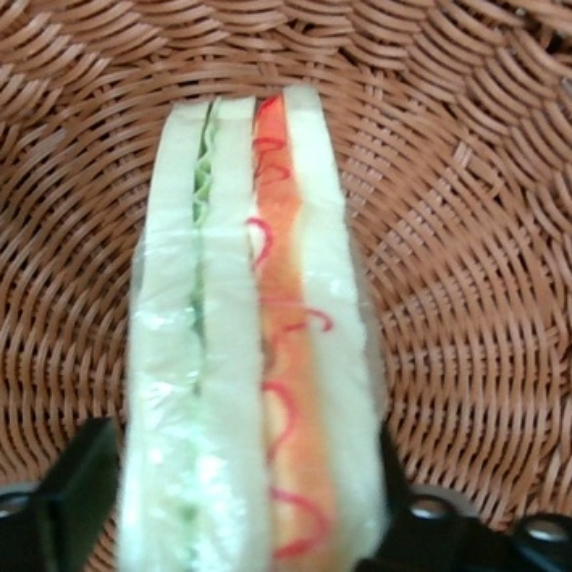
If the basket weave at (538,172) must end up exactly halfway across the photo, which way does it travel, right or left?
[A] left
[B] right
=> [A]
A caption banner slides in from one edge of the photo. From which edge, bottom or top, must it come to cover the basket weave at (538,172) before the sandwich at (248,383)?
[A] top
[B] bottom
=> [A]
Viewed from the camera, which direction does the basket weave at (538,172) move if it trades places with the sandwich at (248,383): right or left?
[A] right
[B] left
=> [B]
